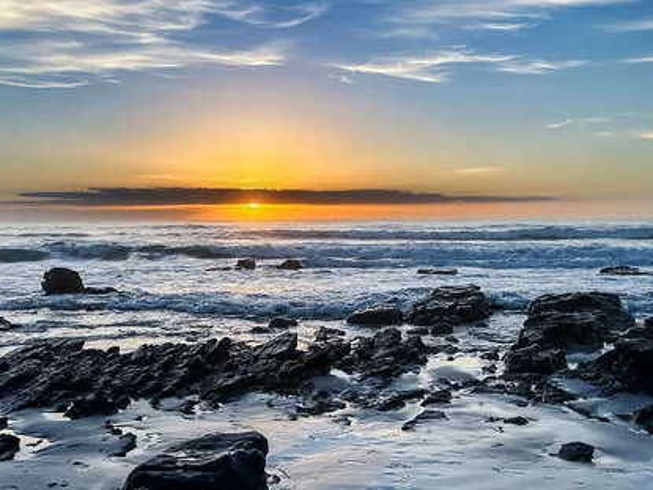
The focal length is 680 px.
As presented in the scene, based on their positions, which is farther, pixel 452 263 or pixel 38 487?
pixel 452 263

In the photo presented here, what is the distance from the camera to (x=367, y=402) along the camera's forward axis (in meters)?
11.7

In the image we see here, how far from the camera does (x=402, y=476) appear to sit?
7955mm

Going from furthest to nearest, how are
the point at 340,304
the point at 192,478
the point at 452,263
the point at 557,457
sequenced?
the point at 452,263, the point at 340,304, the point at 557,457, the point at 192,478

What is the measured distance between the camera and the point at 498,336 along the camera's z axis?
18915 mm

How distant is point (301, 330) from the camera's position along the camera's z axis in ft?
67.6

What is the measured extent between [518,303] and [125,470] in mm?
19577

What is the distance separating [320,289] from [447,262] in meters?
17.3

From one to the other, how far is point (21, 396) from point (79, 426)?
220cm

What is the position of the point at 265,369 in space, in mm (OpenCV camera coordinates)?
(-1212, 2458, 13622)

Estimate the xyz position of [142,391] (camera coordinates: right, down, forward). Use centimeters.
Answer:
(-340, 270, 1276)

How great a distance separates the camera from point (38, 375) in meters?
13.2

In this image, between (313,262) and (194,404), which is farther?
(313,262)

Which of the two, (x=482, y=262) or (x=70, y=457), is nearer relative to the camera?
(x=70, y=457)

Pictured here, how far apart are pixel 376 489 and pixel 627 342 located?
771 centimetres

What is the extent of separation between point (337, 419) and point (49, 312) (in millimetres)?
17648

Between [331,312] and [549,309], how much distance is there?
7.71 m

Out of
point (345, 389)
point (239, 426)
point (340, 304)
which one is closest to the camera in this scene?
point (239, 426)

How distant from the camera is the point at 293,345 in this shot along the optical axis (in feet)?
48.2

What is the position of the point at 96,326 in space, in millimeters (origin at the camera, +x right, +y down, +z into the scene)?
(-7148, 2547, 21463)

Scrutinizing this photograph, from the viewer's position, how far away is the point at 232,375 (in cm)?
1338

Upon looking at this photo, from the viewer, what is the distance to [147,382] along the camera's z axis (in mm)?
13172

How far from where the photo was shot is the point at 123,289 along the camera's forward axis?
1239 inches
